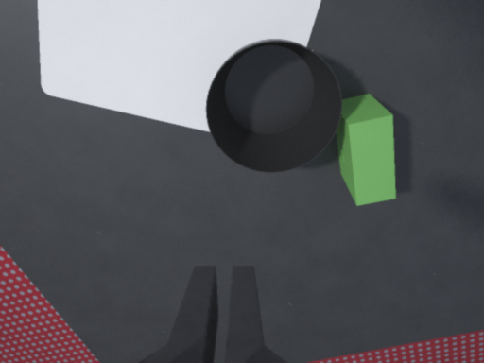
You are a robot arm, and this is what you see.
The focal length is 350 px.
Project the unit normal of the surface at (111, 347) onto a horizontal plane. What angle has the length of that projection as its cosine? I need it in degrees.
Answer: 90 degrees
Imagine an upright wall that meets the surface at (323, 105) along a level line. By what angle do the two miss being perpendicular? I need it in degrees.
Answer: 76 degrees
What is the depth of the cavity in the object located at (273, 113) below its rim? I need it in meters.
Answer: 0.08 m
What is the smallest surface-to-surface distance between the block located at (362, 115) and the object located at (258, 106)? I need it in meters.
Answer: 0.01 m
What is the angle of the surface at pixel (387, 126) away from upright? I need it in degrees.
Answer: 90 degrees
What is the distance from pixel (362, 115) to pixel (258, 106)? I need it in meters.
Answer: 0.13 m
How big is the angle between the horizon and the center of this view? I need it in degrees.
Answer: 60 degrees
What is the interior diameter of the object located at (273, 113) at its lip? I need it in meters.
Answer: 0.14 m
